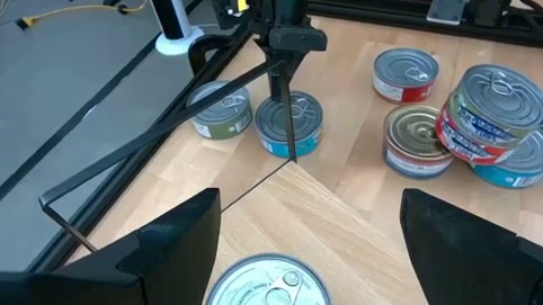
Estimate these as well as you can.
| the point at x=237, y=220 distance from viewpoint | 36.0 centimeters |
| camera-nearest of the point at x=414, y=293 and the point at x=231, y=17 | The point at x=414, y=293 |
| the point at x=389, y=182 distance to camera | 42.0 centimeters |
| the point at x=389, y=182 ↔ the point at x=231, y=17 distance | 25.3 centimeters |
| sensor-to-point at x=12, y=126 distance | 201.9 centimeters |
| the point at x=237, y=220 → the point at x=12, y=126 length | 218.6 centimeters |
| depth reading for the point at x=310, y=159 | 45.5 centimeters |
